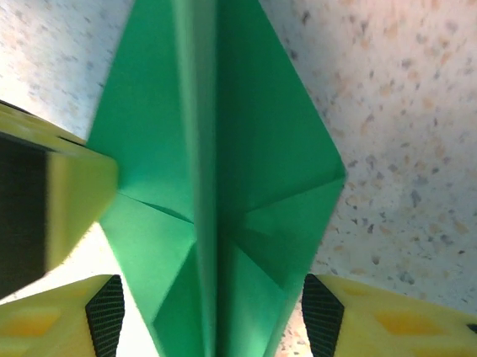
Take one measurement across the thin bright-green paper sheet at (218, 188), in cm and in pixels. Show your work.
Real size ~ 12.1 cm
Opposite edges: (135, 0), (282, 331)
Size in the image = sqrt((282 - 135)**2 + (331 - 0)**2) = 362 px
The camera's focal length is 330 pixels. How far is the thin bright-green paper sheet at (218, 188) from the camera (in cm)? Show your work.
Distance from the camera = focal length * real size / size in the image = 330 * 12.1 / 362 = 11.0 cm
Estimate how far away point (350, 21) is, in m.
0.096
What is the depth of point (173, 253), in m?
0.123
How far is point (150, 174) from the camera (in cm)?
12.0
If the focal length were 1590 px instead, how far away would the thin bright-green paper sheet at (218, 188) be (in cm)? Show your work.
Distance from the camera = focal length * real size / size in the image = 1590 * 12.1 / 362 = 53.1 cm
